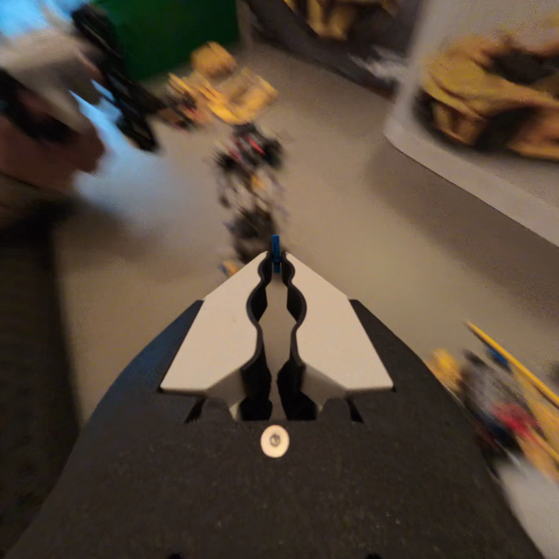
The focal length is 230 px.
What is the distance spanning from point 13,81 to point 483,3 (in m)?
0.35

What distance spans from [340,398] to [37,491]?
0.828ft

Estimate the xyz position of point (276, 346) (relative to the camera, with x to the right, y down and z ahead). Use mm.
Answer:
(-3, 60, 212)

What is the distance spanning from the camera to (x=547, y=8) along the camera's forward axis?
0.508ft

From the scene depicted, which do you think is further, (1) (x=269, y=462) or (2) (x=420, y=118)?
(2) (x=420, y=118)

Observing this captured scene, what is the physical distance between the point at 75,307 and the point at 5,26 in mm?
1295

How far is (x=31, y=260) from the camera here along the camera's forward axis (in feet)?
0.91

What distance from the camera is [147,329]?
23.6cm

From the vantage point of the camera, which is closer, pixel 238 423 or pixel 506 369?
pixel 238 423

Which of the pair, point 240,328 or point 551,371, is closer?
point 240,328

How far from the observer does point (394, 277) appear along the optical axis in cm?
22.5

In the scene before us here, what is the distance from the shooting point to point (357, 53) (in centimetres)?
34.7

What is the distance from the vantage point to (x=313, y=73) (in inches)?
15.83

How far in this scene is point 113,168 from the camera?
1.188 ft

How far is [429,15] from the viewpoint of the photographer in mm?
206

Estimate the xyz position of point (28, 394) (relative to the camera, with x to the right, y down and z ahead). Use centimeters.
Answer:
(-21.6, 9.9, 20.3)

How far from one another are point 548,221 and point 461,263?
0.268ft

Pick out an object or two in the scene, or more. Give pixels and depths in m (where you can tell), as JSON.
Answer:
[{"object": "small blue pin", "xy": [275, 252]}, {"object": "long dark brick chassis", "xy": [251, 181], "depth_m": 0.266}]
